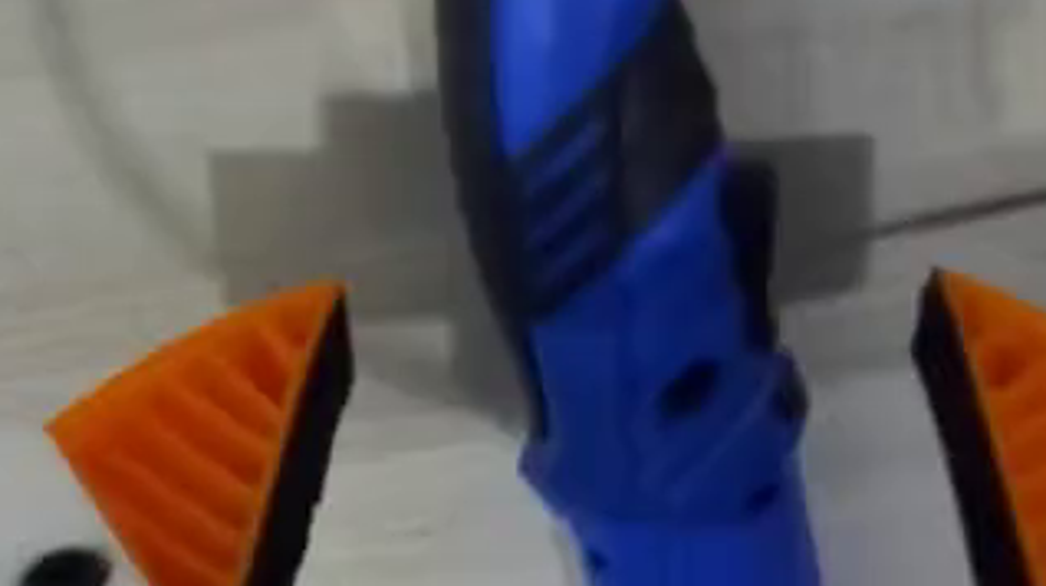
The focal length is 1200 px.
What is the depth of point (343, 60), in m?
0.224
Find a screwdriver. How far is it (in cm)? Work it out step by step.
Position in the image: (662, 554)
Endpoints: (527, 395), (777, 337)
Size in the image = √((777 - 527)² + (395 - 337)²) = 257 px
Physical size ≈ 4.7 cm
Depth = focal length · physical size / size in the image = 1200 · 4.7 / 257 = 21.9 cm
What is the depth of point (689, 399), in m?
0.215
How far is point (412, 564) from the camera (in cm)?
27.2
